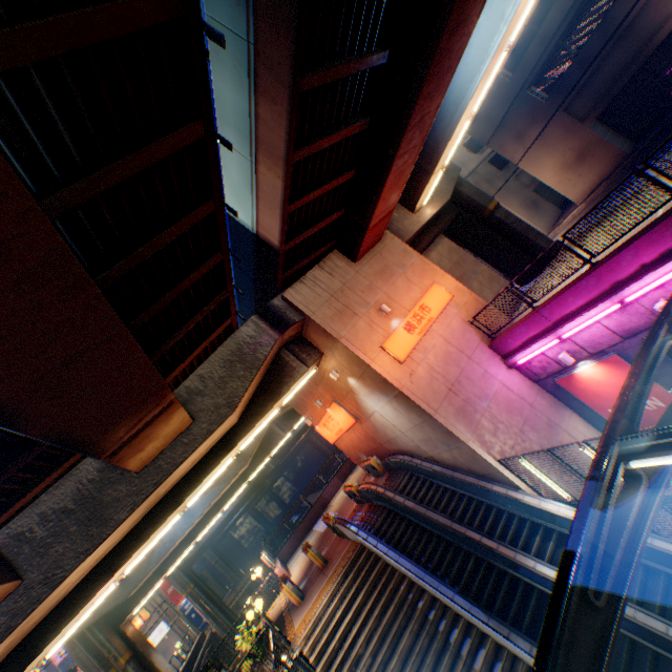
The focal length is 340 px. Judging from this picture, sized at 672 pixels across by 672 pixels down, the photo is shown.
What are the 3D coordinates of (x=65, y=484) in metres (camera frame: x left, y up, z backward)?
(7.77, -4.27, -9.66)

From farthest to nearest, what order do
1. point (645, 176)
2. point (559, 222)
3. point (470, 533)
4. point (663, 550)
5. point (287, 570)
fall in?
point (559, 222) → point (287, 570) → point (470, 533) → point (663, 550) → point (645, 176)

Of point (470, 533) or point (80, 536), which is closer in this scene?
point (80, 536)

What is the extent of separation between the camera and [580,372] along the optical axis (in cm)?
1216

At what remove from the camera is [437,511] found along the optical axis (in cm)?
1263

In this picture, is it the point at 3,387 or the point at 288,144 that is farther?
the point at 288,144

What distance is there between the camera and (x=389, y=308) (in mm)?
14336

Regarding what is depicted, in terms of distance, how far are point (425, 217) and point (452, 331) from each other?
7.09 metres

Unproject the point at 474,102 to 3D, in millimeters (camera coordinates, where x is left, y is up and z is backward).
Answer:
(-5567, 9419, -13547)

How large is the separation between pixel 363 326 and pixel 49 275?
35.2ft

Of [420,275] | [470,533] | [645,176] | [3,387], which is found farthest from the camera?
[420,275]

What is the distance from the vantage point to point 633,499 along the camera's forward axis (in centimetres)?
422

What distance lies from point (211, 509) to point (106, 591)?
1341 centimetres

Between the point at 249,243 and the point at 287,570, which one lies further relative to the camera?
the point at 287,570

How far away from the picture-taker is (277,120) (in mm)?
8031

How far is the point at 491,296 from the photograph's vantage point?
1989 centimetres

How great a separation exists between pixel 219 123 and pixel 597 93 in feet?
86.8

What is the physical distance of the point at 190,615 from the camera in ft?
149

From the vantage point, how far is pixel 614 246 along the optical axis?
1259cm

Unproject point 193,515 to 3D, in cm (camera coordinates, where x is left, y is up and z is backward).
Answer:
(917, -1154, -2166)

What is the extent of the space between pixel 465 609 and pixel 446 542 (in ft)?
9.75

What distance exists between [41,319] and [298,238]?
8.92 m

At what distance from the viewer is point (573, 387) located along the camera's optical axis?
12.8m
